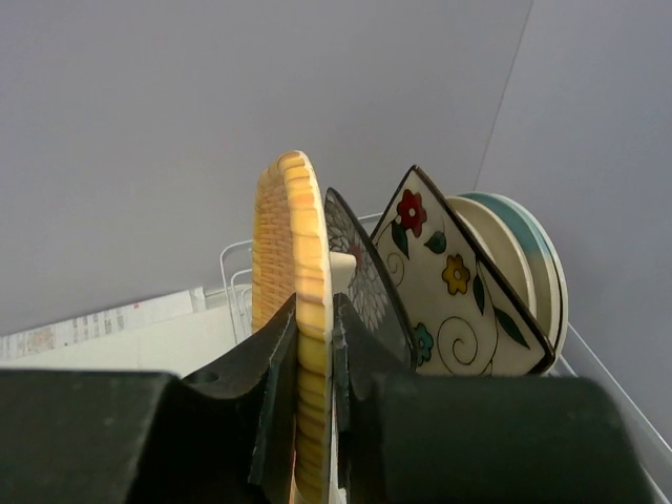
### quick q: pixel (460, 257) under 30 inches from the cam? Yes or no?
yes

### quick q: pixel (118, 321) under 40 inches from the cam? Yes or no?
yes

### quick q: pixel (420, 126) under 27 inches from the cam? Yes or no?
yes

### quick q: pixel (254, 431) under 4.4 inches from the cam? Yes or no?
yes

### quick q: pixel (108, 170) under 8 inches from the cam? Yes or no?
no

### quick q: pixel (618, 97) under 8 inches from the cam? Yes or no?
no

